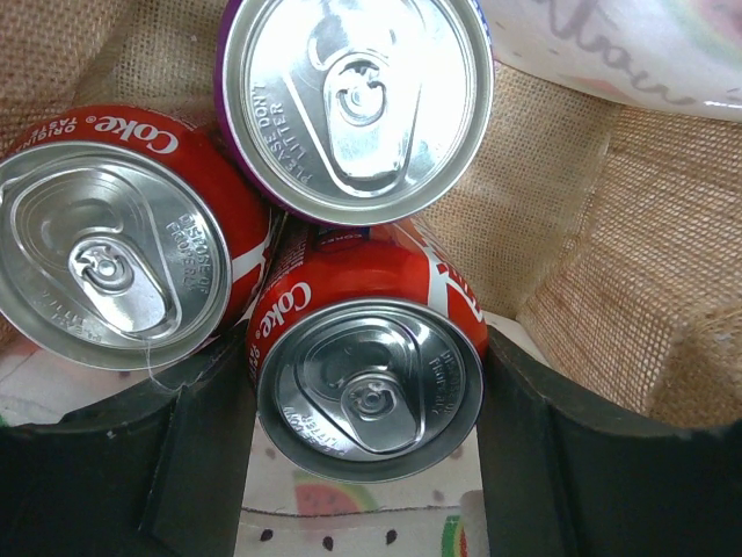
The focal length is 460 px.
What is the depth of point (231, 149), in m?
0.097
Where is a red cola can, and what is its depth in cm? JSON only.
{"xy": [366, 331], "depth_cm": 9.9}
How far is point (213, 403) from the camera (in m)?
0.096
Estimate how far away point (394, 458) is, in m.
0.114
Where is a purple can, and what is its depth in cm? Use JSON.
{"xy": [354, 103], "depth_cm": 9.3}
